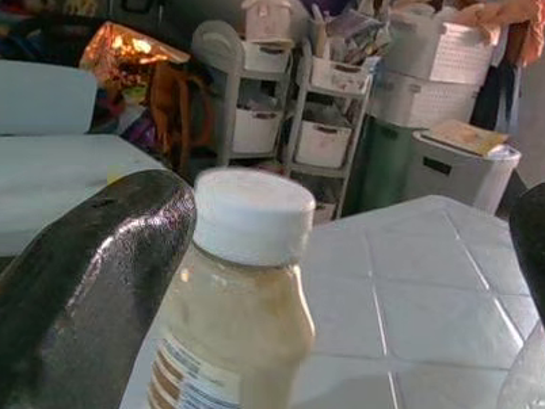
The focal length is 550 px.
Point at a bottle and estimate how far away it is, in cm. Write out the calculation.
Pixel: (235, 321)
Edges: (159, 334), (303, 359)
Apparent size = √((303 − 159)² + (359 − 334)²) = 146 px
Physical size ≈ 4.8 cm
Distance from the camera = focal length × physical size / apparent size = 550 × 4.8 / 146 = 18.1 cm
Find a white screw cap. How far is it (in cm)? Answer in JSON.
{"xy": [255, 214], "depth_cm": 15.9}
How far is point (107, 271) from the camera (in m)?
0.07
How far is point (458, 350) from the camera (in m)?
0.38
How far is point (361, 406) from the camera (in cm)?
30.3
